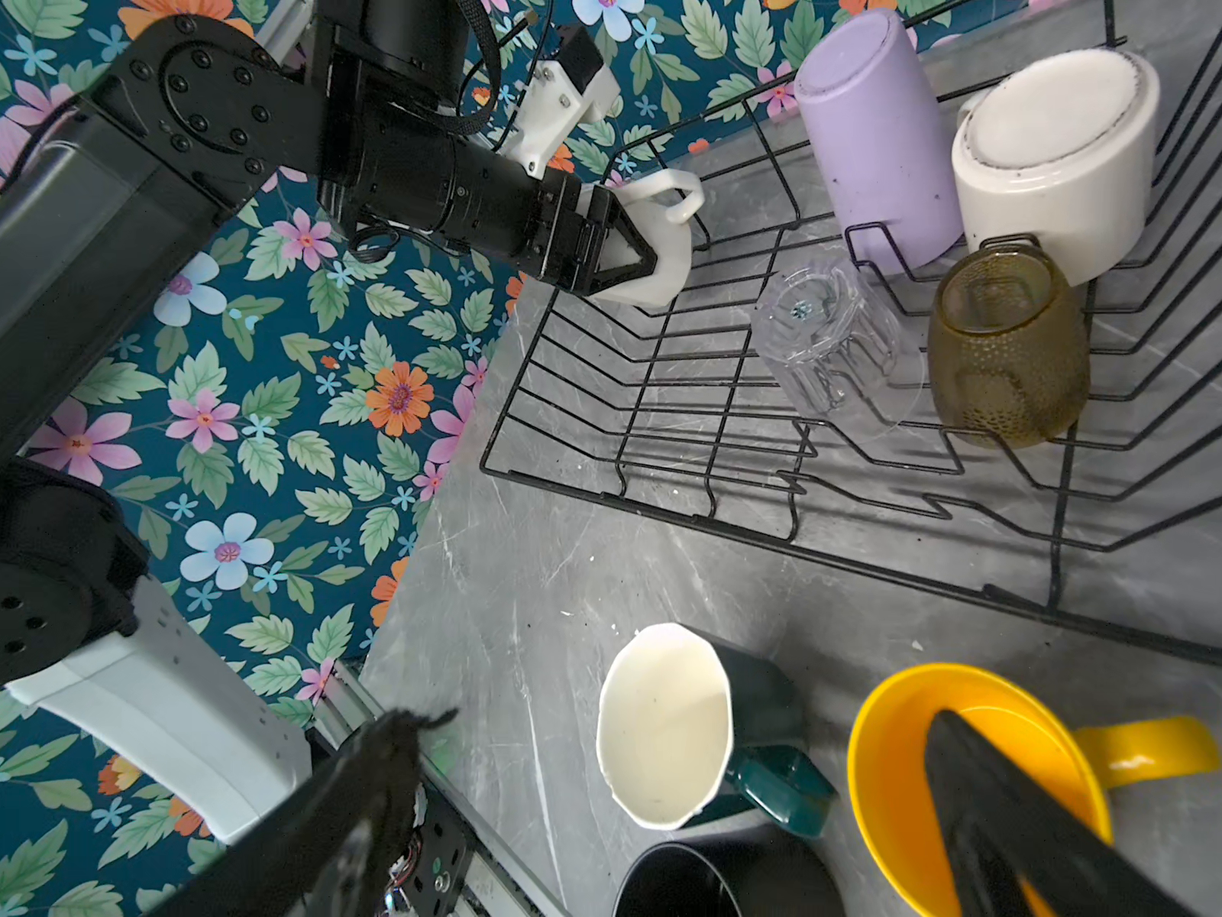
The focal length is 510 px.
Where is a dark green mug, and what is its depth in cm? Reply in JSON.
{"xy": [699, 737], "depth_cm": 31.1}
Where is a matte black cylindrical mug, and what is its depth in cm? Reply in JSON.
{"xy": [749, 873], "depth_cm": 22.8}
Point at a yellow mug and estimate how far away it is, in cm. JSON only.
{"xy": [1085, 762], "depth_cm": 16.4}
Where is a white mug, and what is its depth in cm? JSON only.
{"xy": [1055, 138], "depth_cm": 24.1}
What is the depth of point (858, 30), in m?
0.285
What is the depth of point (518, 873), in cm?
39.9
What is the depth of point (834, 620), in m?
0.327
